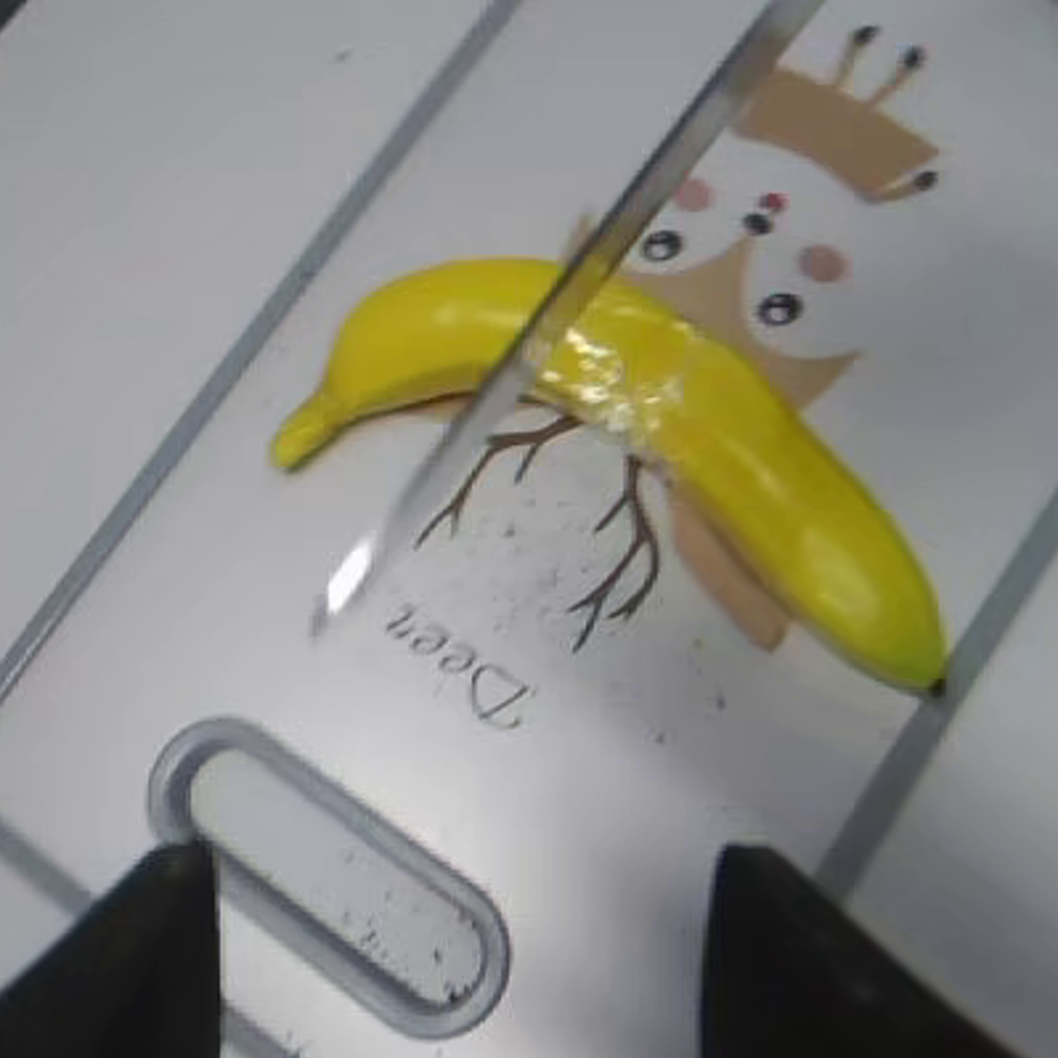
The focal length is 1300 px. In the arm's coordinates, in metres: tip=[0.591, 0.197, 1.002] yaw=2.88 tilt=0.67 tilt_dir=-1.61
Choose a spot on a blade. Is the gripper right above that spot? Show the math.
Blade: pixel (722, 99)
Going straight down, the gripper lands at: (592, 974)
Error right in the image ≈ 0.043 m
Error up in the image ≈ 0.241 m
Image right, in the arm's axes = (cos(yaw), sin(yaw)) = (cos(2.88), sin(2.88)) = (-0.966, 0.259)
Image up, in the arm's axes = (-sin(yaw), cos(yaw)) = (-0.259, -0.966)
Move = error right × image right + error up × image up = 0.043 × (-0.966, 0.259) + 0.241 × (-0.259, -0.966) = (-0.104, -0.222) m
Goal = tip + move = (0.591, 0.197) + (-0.104, -0.222) = (0.487, -0.025) m
Distance to move = √((-0.104)² + (-0.222)²) = 0.245 m
Lined up (within 0.02 m)? 0.245 ≥ 0.02, so no
